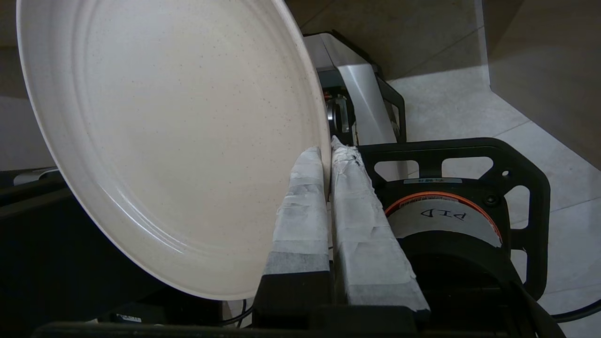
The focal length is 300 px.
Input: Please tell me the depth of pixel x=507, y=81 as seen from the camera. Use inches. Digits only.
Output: 28.6
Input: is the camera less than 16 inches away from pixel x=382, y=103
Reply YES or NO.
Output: NO
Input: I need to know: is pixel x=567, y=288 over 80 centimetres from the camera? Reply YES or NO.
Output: YES
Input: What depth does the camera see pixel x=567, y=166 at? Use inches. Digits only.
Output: 38.4
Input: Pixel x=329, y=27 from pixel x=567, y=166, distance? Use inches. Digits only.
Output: 36.3
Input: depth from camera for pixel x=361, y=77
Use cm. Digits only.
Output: 83.0
